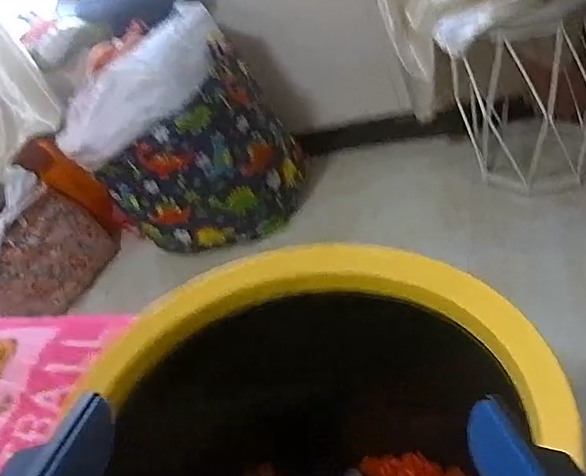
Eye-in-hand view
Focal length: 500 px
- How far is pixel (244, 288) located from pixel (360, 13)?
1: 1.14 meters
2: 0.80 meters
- 1
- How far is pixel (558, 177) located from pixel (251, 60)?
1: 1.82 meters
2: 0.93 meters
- 2
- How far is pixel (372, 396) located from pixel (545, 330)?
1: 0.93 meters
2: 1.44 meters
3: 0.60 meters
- 3
